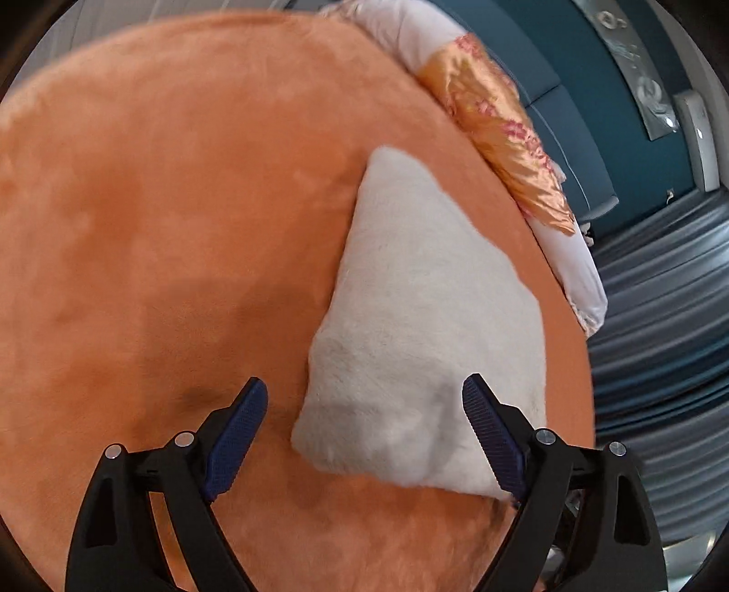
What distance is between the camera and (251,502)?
10.6 cm

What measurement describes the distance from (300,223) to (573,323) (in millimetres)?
1147

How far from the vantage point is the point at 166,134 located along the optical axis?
127 mm

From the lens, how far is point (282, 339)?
151 mm

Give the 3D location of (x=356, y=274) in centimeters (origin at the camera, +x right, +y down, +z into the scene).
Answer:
(-0.6, -2.1, 17.8)

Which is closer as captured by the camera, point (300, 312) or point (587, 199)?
point (300, 312)

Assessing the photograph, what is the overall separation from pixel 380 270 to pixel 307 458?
120 millimetres

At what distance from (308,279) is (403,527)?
7.45 inches

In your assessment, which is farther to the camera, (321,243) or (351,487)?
(321,243)

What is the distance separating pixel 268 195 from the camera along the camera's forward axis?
175 mm

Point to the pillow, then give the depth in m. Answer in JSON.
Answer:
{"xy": [501, 137], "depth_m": 0.660}

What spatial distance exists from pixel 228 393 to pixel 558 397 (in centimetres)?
63.7

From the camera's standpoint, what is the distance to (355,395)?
0.458 ft

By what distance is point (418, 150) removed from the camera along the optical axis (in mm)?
381

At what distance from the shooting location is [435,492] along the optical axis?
189 millimetres

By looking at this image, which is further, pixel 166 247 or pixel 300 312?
pixel 300 312

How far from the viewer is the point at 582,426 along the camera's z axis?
0.670 meters

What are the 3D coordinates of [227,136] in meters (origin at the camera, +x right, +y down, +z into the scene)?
(-0.102, -0.126, 0.162)
